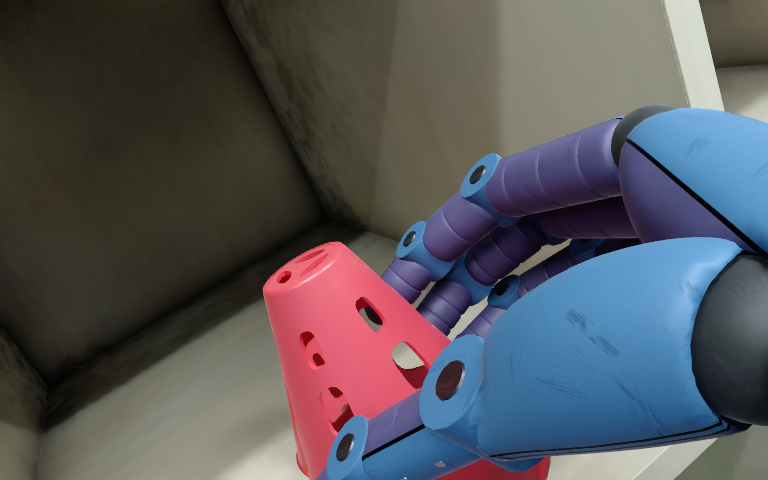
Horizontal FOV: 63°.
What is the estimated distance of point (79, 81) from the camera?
668 millimetres

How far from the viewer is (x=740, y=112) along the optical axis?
22.32 inches

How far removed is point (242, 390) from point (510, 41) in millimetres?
334

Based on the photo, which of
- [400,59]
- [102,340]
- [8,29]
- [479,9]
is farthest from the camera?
[102,340]

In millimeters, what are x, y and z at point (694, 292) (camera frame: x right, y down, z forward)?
(40, 7, 81)

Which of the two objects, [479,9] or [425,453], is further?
[479,9]

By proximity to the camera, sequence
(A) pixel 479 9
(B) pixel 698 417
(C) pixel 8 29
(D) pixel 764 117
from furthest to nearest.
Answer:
(C) pixel 8 29, (D) pixel 764 117, (A) pixel 479 9, (B) pixel 698 417

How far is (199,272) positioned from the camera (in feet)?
2.476

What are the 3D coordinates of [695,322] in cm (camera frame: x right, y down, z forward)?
(4.0, 1.1, 8.1)

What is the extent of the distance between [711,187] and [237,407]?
1.441ft

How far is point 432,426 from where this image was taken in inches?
4.72

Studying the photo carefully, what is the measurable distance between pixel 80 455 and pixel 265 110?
42.6 cm

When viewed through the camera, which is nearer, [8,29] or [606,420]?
[606,420]

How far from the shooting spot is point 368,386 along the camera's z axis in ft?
0.521

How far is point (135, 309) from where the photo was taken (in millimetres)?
729

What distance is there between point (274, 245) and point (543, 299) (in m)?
0.709

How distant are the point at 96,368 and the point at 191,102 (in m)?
0.315

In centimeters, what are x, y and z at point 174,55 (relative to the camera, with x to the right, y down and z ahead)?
(-23.6, -20.8, 70.5)

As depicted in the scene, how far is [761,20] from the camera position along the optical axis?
62.6 centimetres

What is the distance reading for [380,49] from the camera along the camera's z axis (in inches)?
17.80

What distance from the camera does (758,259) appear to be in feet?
0.269

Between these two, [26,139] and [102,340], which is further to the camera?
[102,340]

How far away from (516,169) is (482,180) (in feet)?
0.052
